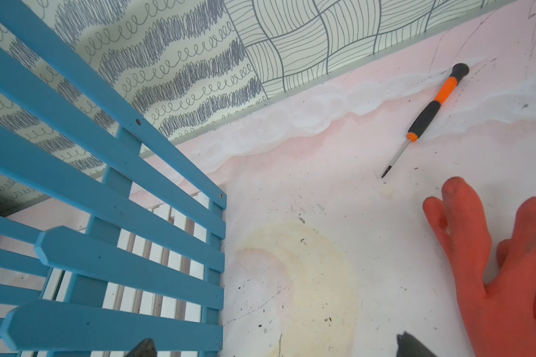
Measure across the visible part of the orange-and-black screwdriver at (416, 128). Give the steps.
Actual size ≈ 14.3 cm
Edges: (381, 176), (465, 64)
Apparent size = √((465 - 381)² + (176 - 64)²) = 140 px
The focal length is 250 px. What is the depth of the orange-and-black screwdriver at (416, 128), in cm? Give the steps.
Depth = focal length · actual size / apparent size = 250 · 14.3 / 140 = 25.5 cm
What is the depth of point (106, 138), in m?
0.177
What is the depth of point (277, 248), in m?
0.267
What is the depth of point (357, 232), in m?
0.242
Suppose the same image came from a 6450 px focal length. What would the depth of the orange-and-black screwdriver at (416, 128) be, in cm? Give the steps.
Depth = focal length · actual size / apparent size = 6450 · 14.3 / 140 = 658.8 cm
